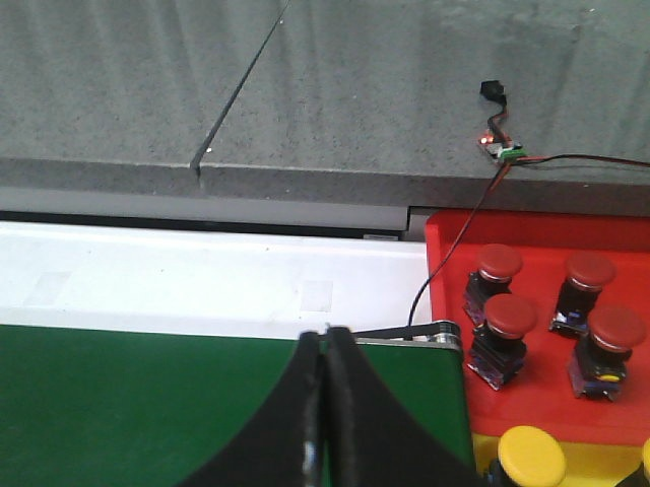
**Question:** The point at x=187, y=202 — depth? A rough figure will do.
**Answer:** 0.56 metres.

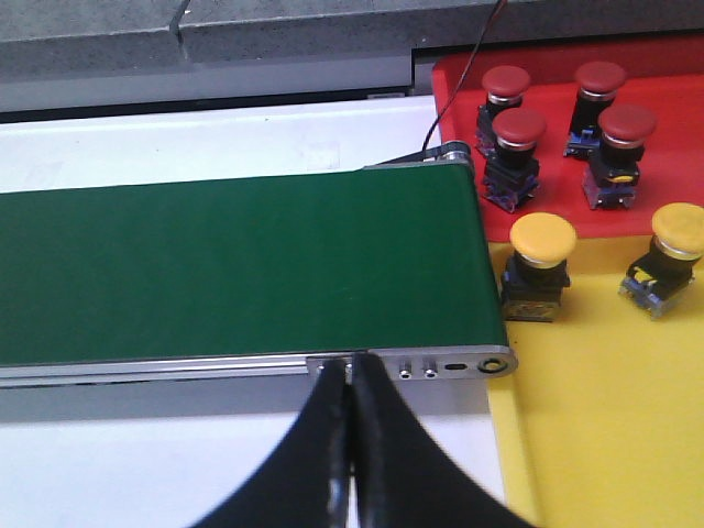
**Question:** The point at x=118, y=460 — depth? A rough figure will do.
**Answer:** 0.34 metres.

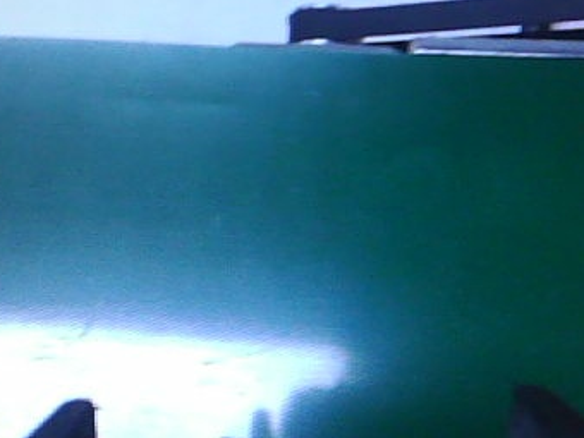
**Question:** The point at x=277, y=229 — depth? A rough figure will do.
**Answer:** 0.23 metres.

